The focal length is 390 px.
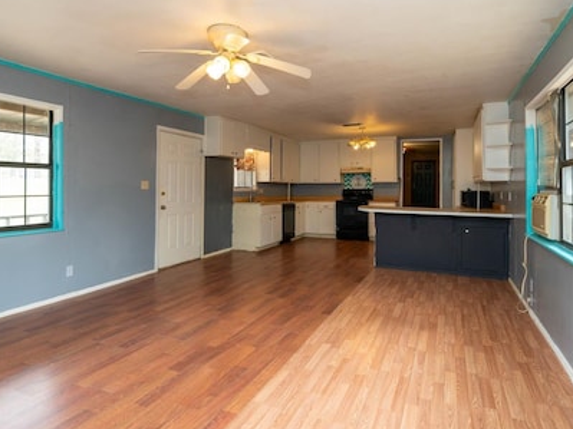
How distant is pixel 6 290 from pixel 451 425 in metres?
3.71

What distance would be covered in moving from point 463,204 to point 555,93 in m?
3.75

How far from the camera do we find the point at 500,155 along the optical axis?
5.07 m

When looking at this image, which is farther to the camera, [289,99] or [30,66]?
[289,99]

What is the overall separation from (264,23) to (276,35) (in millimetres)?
214

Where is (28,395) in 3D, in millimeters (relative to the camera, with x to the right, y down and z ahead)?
(-1513, 1050, 2246)

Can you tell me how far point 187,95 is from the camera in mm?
4738

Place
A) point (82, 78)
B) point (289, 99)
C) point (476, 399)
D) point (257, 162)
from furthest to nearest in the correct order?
point (257, 162), point (289, 99), point (82, 78), point (476, 399)

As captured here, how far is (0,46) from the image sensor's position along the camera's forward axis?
2959mm

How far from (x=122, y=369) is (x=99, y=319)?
43.6 inches

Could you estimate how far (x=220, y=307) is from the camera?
3965 millimetres

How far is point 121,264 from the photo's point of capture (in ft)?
15.8

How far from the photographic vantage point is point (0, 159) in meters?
3.46

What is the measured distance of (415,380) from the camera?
2.63 metres

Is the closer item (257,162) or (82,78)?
(82,78)

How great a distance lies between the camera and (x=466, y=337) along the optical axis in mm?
3365

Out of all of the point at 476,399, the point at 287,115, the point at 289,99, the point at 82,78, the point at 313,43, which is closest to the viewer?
the point at 476,399

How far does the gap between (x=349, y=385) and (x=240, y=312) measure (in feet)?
5.13

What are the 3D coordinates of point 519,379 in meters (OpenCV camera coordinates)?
(1.44, 1.02, 2.69)

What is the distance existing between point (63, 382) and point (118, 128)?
123 inches

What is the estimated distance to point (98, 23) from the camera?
8.47 feet

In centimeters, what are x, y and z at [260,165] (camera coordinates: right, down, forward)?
(-57, -105, 820)

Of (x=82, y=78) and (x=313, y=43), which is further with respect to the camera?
(x=82, y=78)
